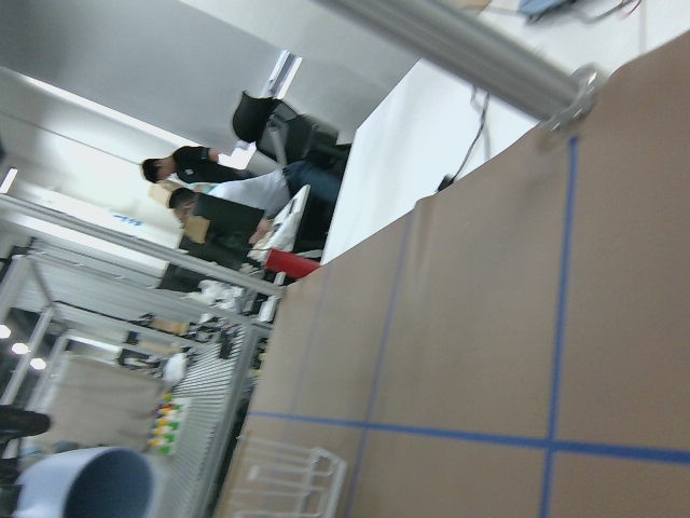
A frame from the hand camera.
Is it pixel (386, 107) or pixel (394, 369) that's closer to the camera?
Pixel (394, 369)
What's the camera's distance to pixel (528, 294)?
589 mm
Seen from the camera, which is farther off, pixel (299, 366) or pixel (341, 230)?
Pixel (341, 230)
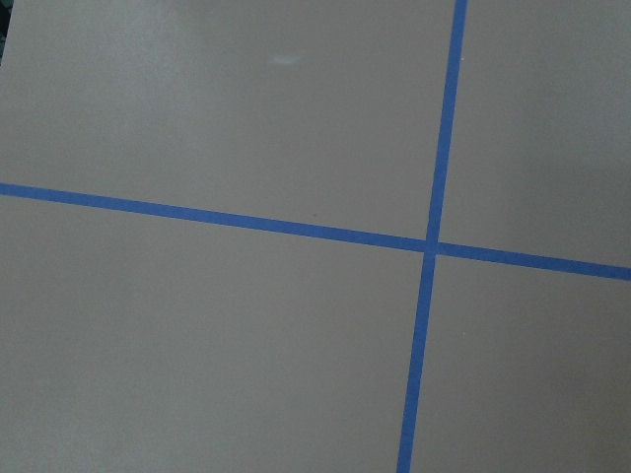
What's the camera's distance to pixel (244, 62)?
400 mm
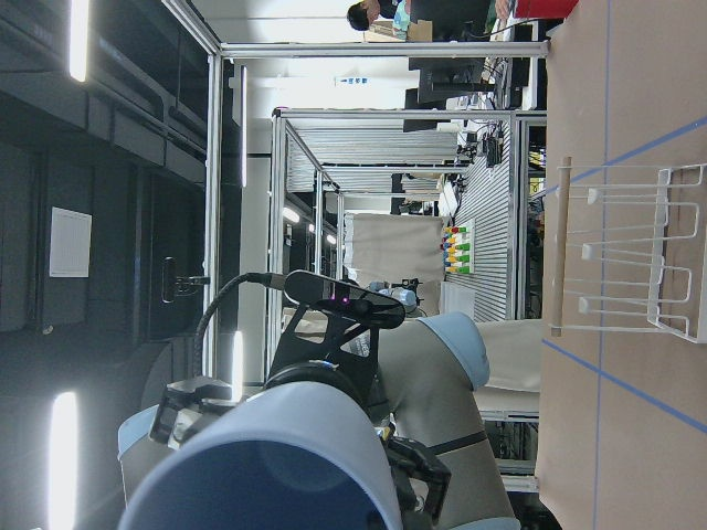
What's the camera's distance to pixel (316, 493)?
203 mm
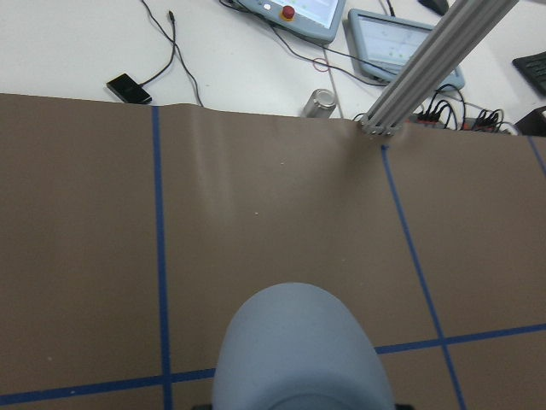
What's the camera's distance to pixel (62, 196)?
519 mm
